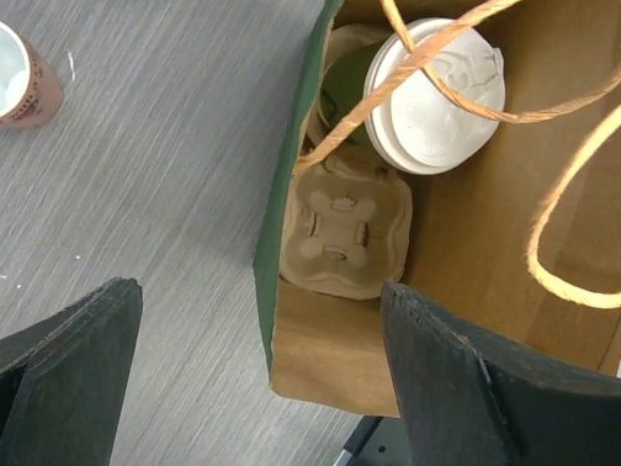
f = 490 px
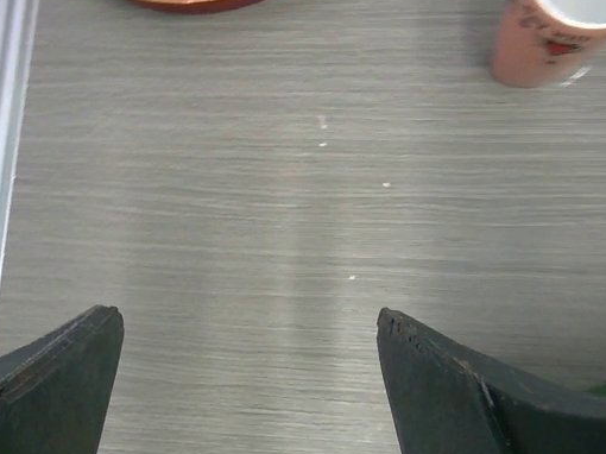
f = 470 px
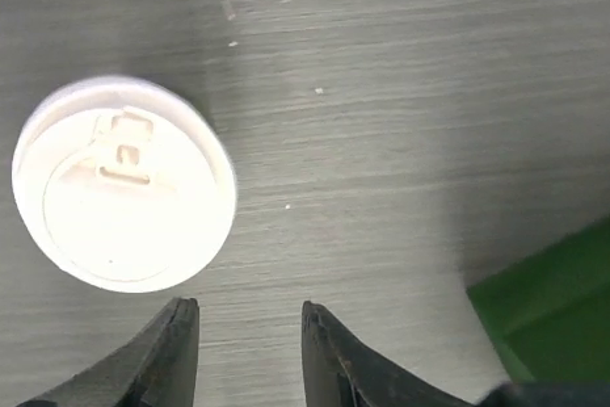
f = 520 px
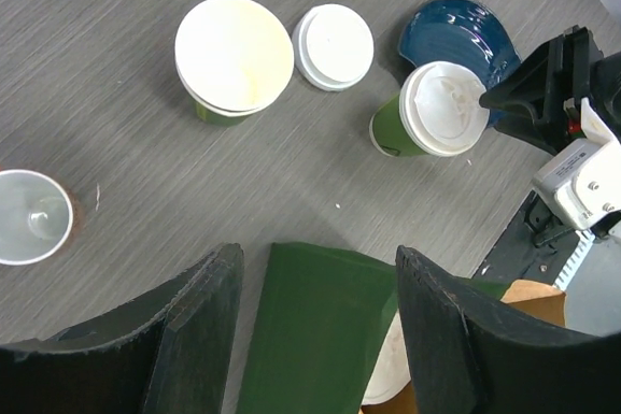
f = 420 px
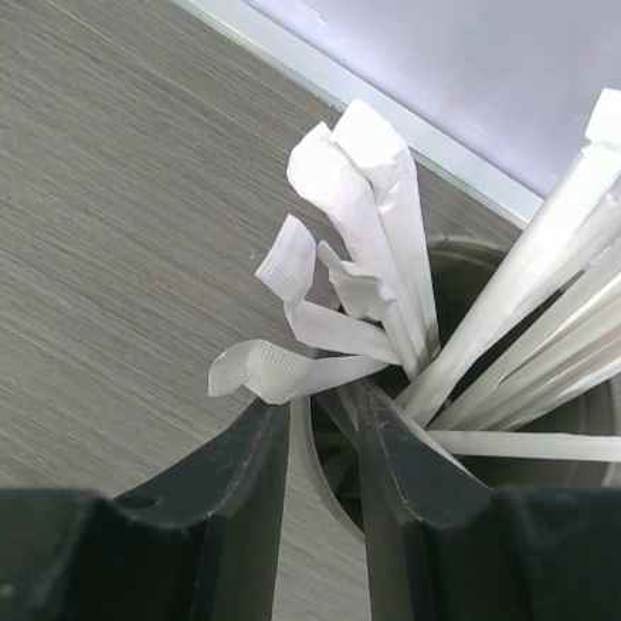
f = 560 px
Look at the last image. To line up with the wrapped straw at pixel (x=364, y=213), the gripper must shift right.
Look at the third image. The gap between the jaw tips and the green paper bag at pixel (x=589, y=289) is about 23.9 cm.
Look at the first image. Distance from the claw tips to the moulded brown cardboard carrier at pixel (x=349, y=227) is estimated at 26.4 cm.
